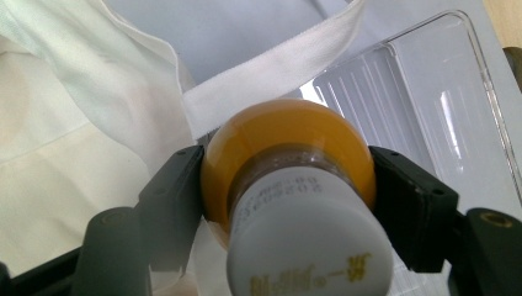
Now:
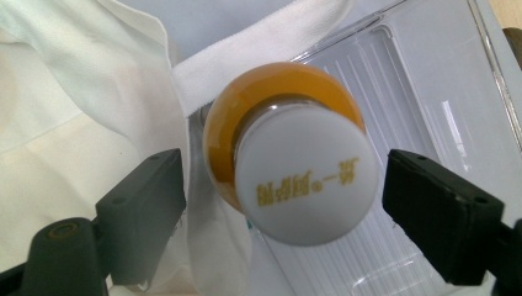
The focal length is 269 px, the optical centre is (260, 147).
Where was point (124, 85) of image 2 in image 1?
[136, 105]
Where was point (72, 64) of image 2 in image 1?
[85, 82]
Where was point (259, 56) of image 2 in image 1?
[266, 84]
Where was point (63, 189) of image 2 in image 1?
[72, 194]
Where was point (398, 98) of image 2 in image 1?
[398, 114]
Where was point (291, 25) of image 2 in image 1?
[297, 55]
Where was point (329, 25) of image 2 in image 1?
[334, 54]
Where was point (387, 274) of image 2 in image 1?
hidden
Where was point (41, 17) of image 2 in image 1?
[57, 38]
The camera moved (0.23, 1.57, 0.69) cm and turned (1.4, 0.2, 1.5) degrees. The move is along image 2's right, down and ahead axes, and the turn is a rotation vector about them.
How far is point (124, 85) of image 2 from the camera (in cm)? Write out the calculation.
Same point in image 1: (136, 105)
Lens distortion: small
Without the rotation = (136, 105) rotated by (-1.4, -0.2, -1.5) degrees = (134, 115)
Disparity in y = 115 − 85 = 30 px
Pixels from centre = 115 − 147 = -32 px
Depth = (focal length × move down − pixels from centre × move ahead) ÷ disparity = (269 × 1.57 − (-32) × 0.69) ÷ 30 = (422.33 − (-22.08)) ÷ 30 = 444.41 ÷ 30 = 14.8 cm
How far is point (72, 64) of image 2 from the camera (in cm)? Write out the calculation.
Same point in image 1: (85, 82)
Lens distortion: small
Without the rotation = (85, 82) rotated by (-1.4, -0.2, -1.5) degrees = (83, 93)
Disparity in y = 93 − 64 = 29 px
Pixels from centre = 93 − 147 = -54 px
Depth = (focal length × move down − pixels from centre × move ahead) ÷ disparity = (269 × 1.57 − (-54) × 0.69) ÷ 29 = (422.33 − (-37.26)) ÷ 29 = 459.59 ÷ 29 = 15.8 cm
